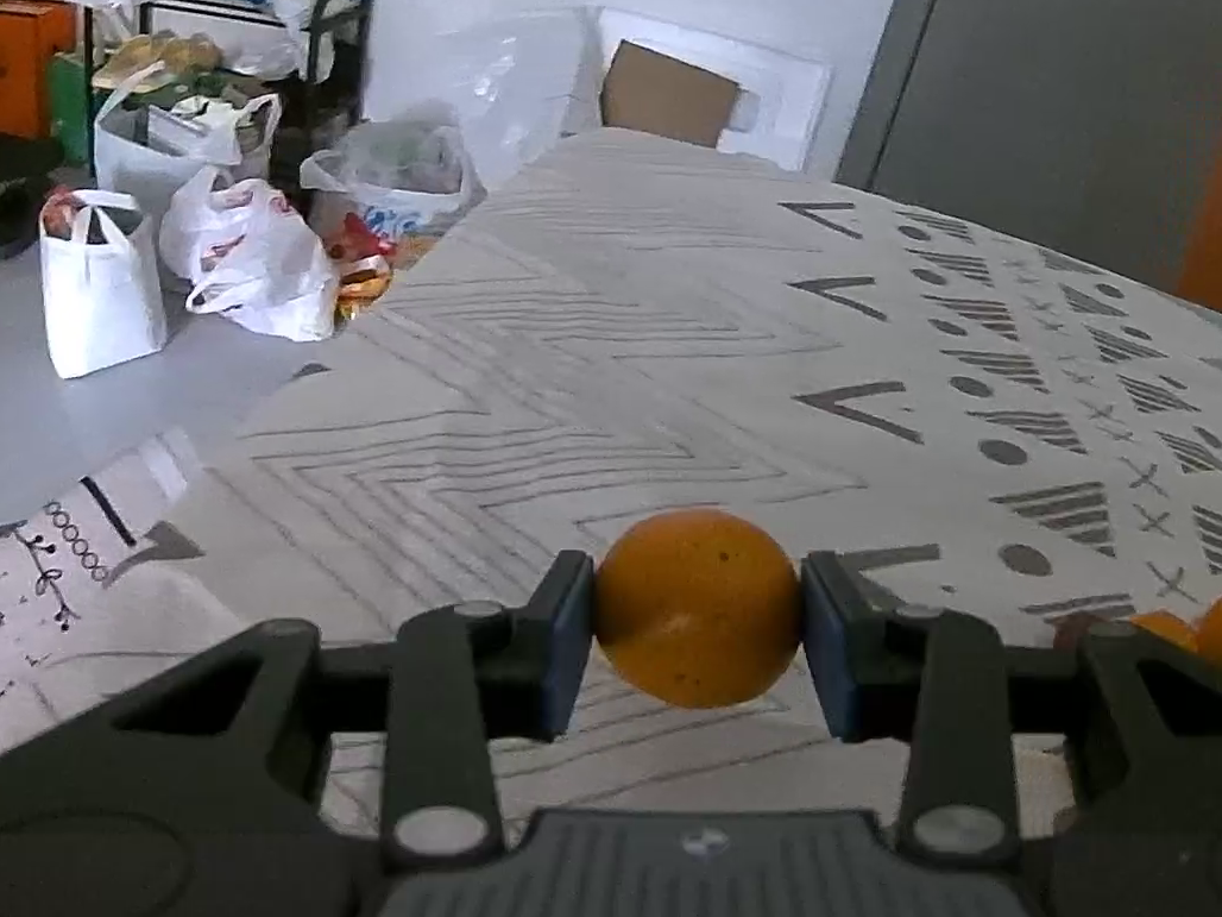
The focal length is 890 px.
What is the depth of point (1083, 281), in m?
0.48
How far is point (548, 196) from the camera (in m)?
0.40
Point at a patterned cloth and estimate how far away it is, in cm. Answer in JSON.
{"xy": [1018, 434], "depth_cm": 31.8}
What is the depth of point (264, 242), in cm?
130.0
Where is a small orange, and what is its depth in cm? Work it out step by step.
Pixel: (694, 596)
Edge pixels: (697, 509), (697, 707)
Span in the image = 707 - 509 = 198 px
Physical span ≈ 3.2 cm
Depth = focal length × physical span / span in the image = 890 × 3.2 / 198 = 14.4 cm
